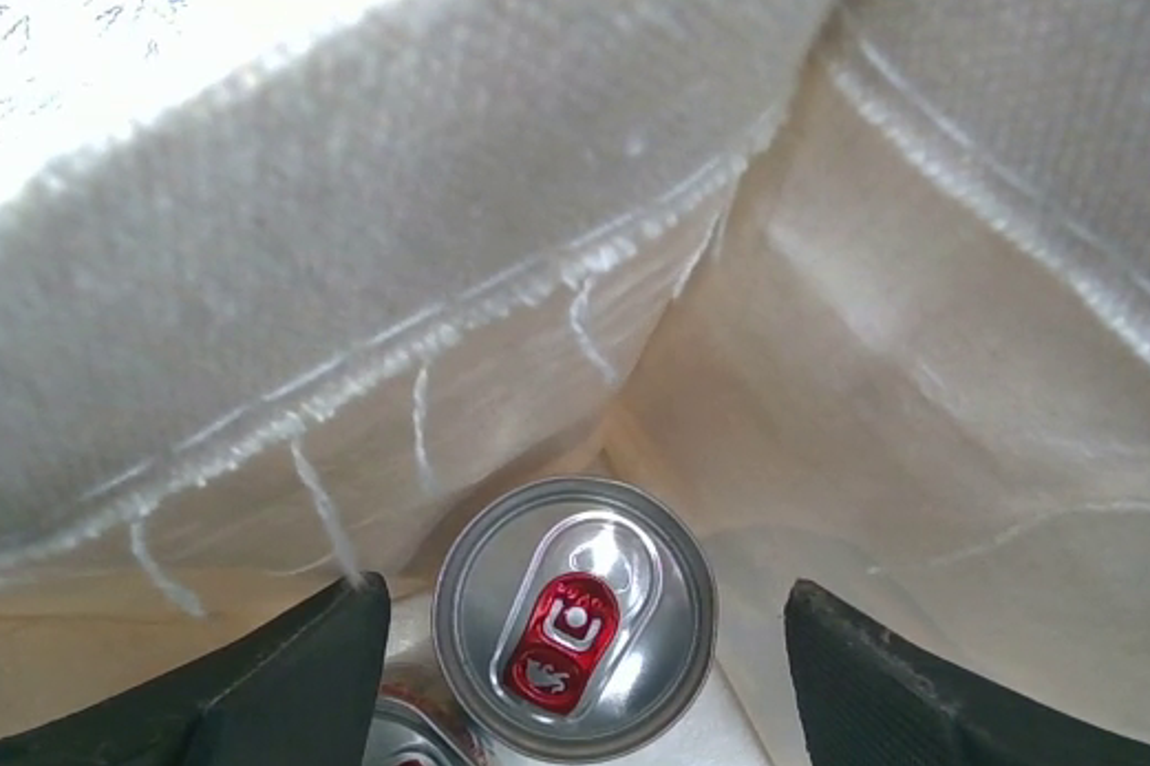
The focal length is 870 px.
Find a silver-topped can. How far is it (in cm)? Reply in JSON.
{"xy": [572, 603], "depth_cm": 15.5}
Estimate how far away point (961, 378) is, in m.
0.09
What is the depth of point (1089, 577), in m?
0.09
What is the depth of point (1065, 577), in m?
0.10
